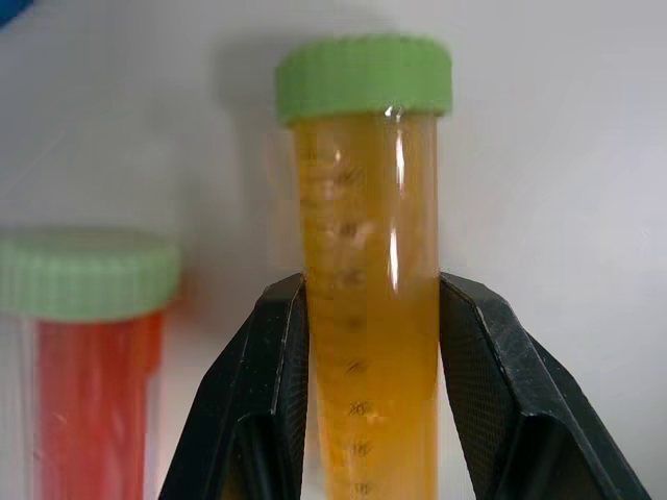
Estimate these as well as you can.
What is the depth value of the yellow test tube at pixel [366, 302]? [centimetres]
8 centimetres, roughly.
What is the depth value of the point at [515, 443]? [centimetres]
6 centimetres, roughly.
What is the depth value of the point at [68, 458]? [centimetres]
10 centimetres, roughly.
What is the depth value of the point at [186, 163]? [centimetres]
10 centimetres, roughly.
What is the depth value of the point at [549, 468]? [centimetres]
6 centimetres, roughly.
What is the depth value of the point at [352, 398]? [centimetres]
9 centimetres, roughly.
